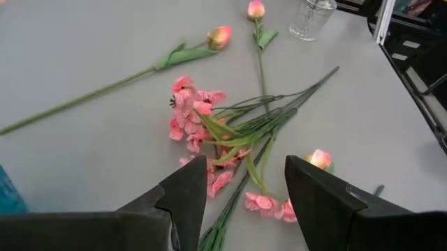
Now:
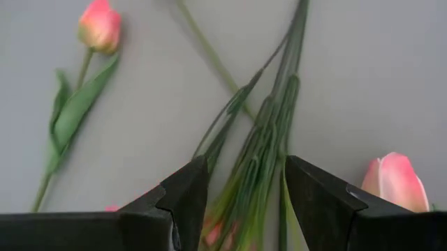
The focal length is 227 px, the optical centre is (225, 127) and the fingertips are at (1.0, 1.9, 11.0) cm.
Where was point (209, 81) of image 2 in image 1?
[256, 85]
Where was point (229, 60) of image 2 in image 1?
[270, 84]
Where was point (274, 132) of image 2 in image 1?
[273, 120]
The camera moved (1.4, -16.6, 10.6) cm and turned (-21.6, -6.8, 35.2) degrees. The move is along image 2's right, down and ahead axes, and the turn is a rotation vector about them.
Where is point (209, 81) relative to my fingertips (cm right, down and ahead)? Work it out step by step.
In image 1: (256, 85)
Lens distortion: small
Without the rotation = (256, 85) rotated by (21.6, 6.8, -35.2) degrees = (225, -33)
Disparity in y = -33 - 81 = -114 px
Pixels from centre = -33 - 127 = -160 px
Depth = (focal length * move down - pixels from centre * move ahead) / disparity = (227 * (-16.6) - (-160) * 10.6) / (-114) = (-3768.2 - (-1696)) / (-114) = -2072.2 / (-114) = 18.2 cm
Right of the camera = (x - centre x) * depth / focal length = (209 - 225) * 18.2 / 227 = -1.3 cm
Down from the camera = (y - centre y) * depth / focal length = (81 - 127) * 18.2 / 227 = -3.7 cm
Offset = (right, down, depth) - fingertips = (-1.3, -3.7, 18.2) - (1.0, 1.9, 11.0) = (-2.3, -5.6, 7.2) cm
Between the fingers? no
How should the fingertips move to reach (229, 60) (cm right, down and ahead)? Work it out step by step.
In image 1: (270, 84)
Lens distortion: small
Without the rotation = (270, 84) rotated by (21.6, 6.8, -35.2) degrees = (238, -46)
Disparity in y = -46 - 60 = -106 px
Pixels from centre = -46 - 127 = -173 px
Depth = (focal length * move down - pixels from centre * move ahead) / disparity = (227 * (-16.6) - (-173) * 10.6) / (-106) = (-3768.2 - (-1833.8)) / (-106) = -1934.4 / (-106) = 18.2 cm
Right of the camera = (x - centre x) * depth / focal length = (229 - 225) * 18.2 / 227 = 0.3 cm
Down from the camera = (y - centre y) * depth / focal length = (60 - 127) * 18.2 / 227 = -5.4 cm
Offset = (right, down, depth) - fingertips = (0.3, -5.4, 18.2) - (1.0, 1.9, 11.0) = (-0.7, -7.3, 7.2) cm
Between the fingers? no
